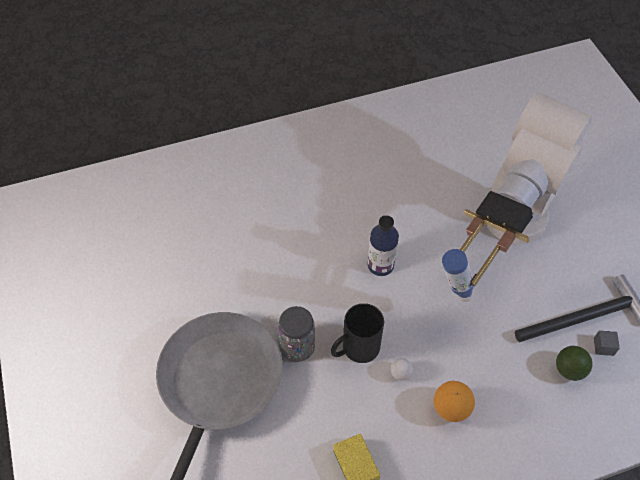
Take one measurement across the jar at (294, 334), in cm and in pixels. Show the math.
Actual size ~ 6.5 cm
Edge pixels: (279, 334), (314, 334)
Size in pixels = 314 - 279 = 35 px
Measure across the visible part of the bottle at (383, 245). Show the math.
Actual size ~ 5.4 cm
Edge pixels: (369, 244), (396, 246)
Size in pixels = sqrt((396 - 369)**2 + (246 - 244)**2) = 27 px
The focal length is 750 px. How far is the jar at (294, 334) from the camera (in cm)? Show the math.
Distance = focal length * actual size / size in pixels = 750 * 6.5 / 35 = 139.3 cm
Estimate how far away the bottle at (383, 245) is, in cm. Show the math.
Distance = focal length * actual size / size in pixels = 750 * 5.4 / 27 = 150.0 cm
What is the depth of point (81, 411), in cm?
142.6
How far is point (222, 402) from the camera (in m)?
1.432
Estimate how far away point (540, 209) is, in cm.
151.6
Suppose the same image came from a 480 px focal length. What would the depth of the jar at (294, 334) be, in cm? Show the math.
Distance = focal length * actual size / size in pixels = 480 * 6.5 / 35 = 89.1 cm
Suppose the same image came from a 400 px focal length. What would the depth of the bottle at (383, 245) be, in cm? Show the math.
Distance = focal length * actual size / size in pixels = 400 * 5.4 / 27 = 80.0 cm
